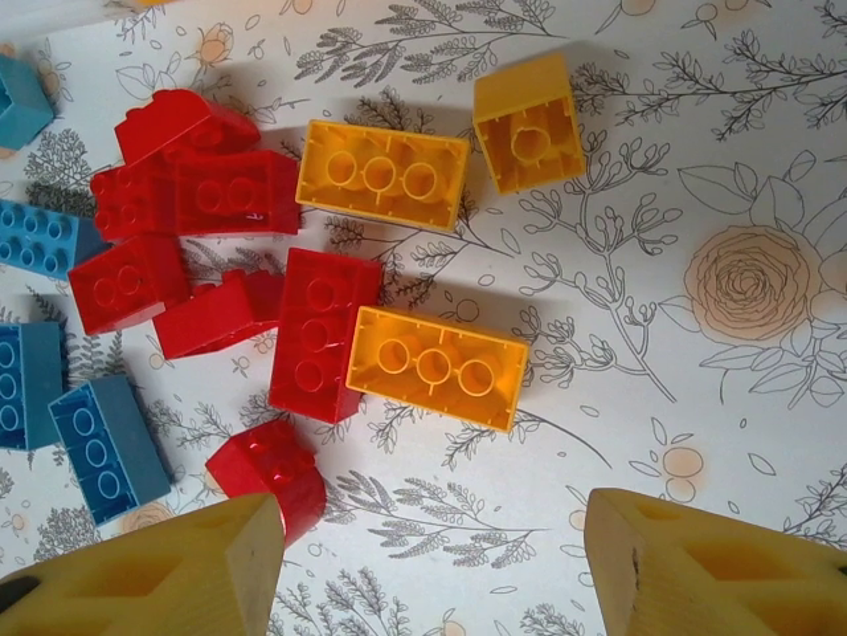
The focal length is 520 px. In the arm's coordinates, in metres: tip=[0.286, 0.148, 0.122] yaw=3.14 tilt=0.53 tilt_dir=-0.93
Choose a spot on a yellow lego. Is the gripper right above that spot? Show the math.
Yellow lego: pixel (387, 175)
Where the gripper would land: (516, 416)
Error right in the picture ≈ -0.048 m
Error up in the picture ≈ 0.087 m
Picture right, in the arm's axes = (cos(yaw), sin(yaw)) = (cos(3.14), sin(3.14)) = (-1.000, 0.002)
Picture up, in the arm's axes = (-sin(yaw), cos(yaw)) = (-0.002, -1.000)
Move = error right · picture right + error up · picture up = -0.048 · (-1.000, 0.002) + 0.087 · (-0.002, -1.000) = (0.048, -0.087) m
Goal = tip + move = (0.286, 0.148) + (0.048, -0.087) = (0.334, 0.061) m
Distance to move = √(0.048² + (-0.087)²) = 0.099 m
Lined up (within 0.02 m)? 0.099 ≥ 0.02, so no
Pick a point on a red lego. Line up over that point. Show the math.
Red lego: pixel (327, 285)
Where the gripper would land: (516, 416)
Error right in the picture ≈ -0.071 m
Error up in the picture ≈ 0.047 m
Picture right, in the arm's axes = (cos(yaw), sin(yaw)) = (cos(3.14), sin(3.14)) = (-1.000, 0.002)
Picture up, in the arm's axes = (-sin(yaw), cos(yaw)) = (-0.002, -1.000)
Move = error right · picture right + error up · picture up = -0.071 · (-1.000, 0.002) + 0.047 · (-0.002, -1.000) = (0.071, -0.047) m
Goal = tip + move = (0.286, 0.148) + (0.071, -0.047) = (0.357, 0.101) m
Distance to move = √(0.071² + (-0.047)²) = 0.085 m
Already lined up (within 0.02 m)? 0.085 ≥ 0.02, so no
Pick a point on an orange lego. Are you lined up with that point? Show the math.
Orange lego: pixel (421, 361)
Where the gripper would land: (516, 416)
Error right in the picture ≈ -0.034 m
Error up in the picture ≈ 0.018 m
Picture right, in the arm's axes = (cos(yaw), sin(yaw)) = (cos(3.14), sin(3.14)) = (-1.000, 0.002)
Picture up, in the arm's axes = (-sin(yaw), cos(yaw)) = (-0.002, -1.000)
Move = error right · picture right + error up · picture up = -0.034 · (-1.000, 0.002) + 0.018 · (-0.002, -1.000) = (0.034, -0.018) m
Goal = tip + move = (0.286, 0.148) + (0.034, -0.018) = (0.320, 0.130) m
Distance to move = √(0.034² + (-0.018)²) = 0.038 m
Lined up (within 0.02 m)? 0.038 ≥ 0.02, so no
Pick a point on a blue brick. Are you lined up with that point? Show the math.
Blue brick: pixel (119, 469)
Where the gripper would land: (516, 416)
Error right in the picture ≈ -0.188 m
Error up in the picture ≈ -0.036 m
Picture right, in the arm's axes = (cos(yaw), sin(yaw)) = (cos(3.14), sin(3.14)) = (-1.000, 0.002)
Picture up, in the arm's axes = (-sin(yaw), cos(yaw)) = (-0.002, -1.000)
Move = error right · picture right + error up · picture up = -0.188 · (-1.000, 0.002) + (-0.036) · (-0.002, -1.000) = (0.188, 0.036) m
Goal = tip + move = (0.286, 0.148) + (0.188, 0.036) = (0.474, 0.184) m
Distance to move = √(0.188² + 0.036²) = 0.191 m
Lined up (within 0.02 m)? 0.191 ≥ 0.02, so no
